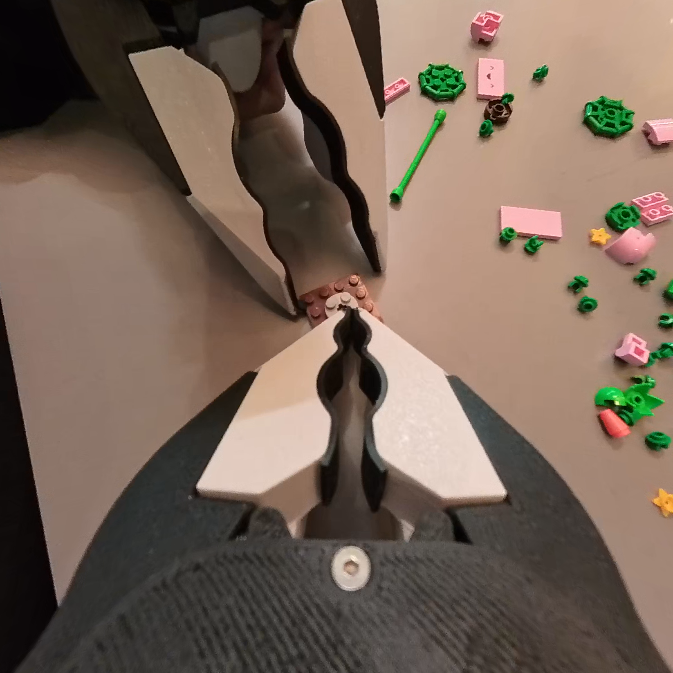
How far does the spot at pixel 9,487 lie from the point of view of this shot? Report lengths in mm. About 140 mm from the camera.
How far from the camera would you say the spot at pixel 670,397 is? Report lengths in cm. The depth is 14.4 cm.
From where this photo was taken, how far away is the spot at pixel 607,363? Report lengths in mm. It's roughly 151 mm from the lens.
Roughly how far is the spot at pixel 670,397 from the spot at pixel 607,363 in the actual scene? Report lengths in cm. It comes to 3.0 cm.
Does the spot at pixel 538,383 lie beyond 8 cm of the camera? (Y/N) Y
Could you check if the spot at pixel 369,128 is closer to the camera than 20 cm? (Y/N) Y
